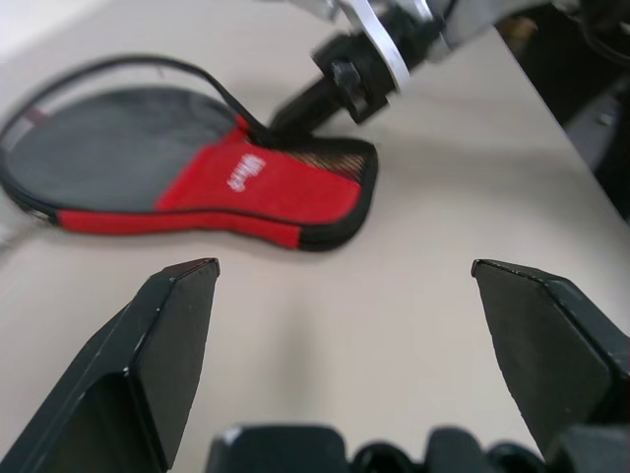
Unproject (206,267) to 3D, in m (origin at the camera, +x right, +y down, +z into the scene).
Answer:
(-0.026, 0.007, 0.094)

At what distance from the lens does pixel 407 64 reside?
0.26 meters

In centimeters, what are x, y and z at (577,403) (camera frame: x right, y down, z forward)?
(4.4, 2.8, 6.4)

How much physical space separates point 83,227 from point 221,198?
0.09 m

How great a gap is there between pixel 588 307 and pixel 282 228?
0.18 m

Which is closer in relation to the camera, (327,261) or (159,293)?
(159,293)

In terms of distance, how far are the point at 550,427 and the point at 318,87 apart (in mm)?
253

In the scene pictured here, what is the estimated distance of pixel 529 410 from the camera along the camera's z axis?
3.04 inches

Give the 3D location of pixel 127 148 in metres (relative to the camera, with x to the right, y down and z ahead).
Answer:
(-0.142, -0.069, 0.292)

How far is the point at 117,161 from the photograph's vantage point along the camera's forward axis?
281mm

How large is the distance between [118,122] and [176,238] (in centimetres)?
13.6

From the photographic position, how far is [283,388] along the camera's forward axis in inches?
7.13

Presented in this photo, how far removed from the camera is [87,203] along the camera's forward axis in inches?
9.83

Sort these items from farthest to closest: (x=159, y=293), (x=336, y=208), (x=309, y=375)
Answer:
1. (x=336, y=208)
2. (x=309, y=375)
3. (x=159, y=293)

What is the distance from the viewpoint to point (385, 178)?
29.5 centimetres

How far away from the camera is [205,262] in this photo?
96 mm

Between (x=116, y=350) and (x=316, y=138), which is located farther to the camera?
(x=316, y=138)

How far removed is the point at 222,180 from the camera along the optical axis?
0.26 metres

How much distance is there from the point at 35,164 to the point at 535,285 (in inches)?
12.64

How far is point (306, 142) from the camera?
0.980ft

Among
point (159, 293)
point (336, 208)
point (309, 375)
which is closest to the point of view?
point (159, 293)

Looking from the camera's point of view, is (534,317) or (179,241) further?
(179,241)

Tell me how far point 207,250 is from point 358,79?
0.482 ft
